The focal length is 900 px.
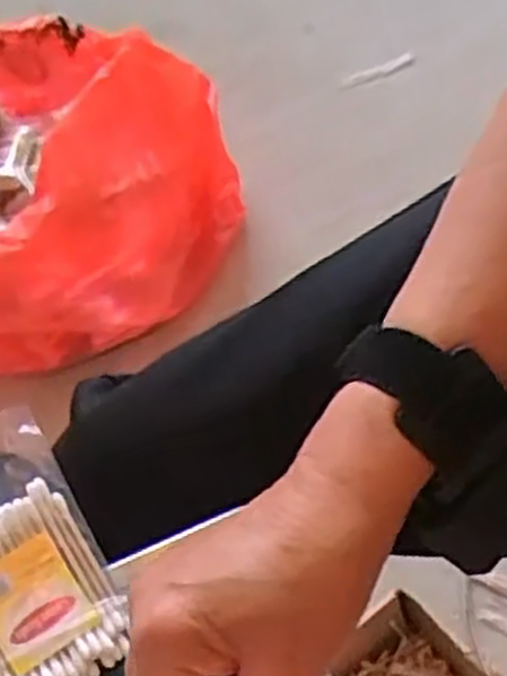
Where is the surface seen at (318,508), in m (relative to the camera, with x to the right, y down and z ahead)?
(0.022, 0.056, 0.293)

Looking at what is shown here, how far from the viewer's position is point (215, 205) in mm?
944

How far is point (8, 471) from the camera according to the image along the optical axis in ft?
1.209

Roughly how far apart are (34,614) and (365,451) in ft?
0.494

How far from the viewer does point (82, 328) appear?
89.1 centimetres

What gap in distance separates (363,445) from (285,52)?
0.893 m

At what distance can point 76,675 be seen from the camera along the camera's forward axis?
339 mm

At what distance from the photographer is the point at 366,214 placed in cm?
111.5

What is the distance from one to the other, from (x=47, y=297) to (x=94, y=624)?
0.554 metres

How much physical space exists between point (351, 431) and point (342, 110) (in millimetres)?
815

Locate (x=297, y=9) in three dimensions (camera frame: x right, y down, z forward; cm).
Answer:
(5.7, -40.8, 128.3)

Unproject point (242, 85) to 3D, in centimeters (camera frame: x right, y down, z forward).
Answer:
(-1.2, -26.5, 106.9)

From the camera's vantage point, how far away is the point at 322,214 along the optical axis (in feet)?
3.547

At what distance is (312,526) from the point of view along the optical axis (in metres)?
0.288

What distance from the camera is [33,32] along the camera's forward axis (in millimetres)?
988

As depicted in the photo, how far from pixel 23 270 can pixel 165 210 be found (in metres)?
0.151

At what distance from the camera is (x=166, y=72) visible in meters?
0.919
